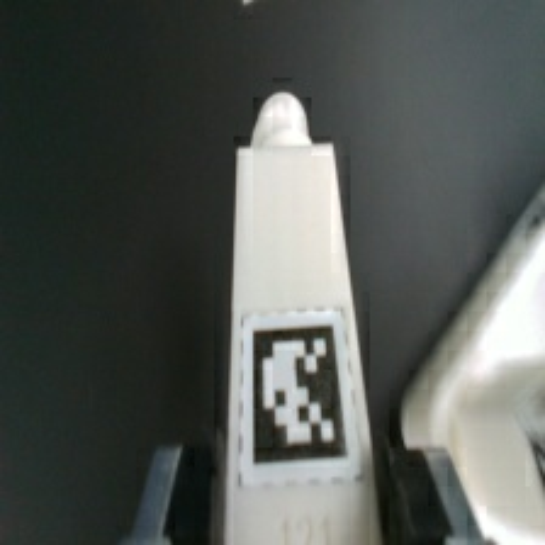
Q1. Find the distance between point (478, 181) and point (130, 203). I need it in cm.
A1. About 19.0 cm

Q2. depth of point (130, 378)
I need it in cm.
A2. About 18.5 cm

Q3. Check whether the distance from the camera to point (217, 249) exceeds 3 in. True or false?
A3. True

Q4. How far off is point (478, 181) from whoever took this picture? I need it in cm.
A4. About 21.9 cm

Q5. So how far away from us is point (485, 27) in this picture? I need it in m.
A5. About 0.230 m

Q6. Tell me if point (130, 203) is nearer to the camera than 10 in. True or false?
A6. True

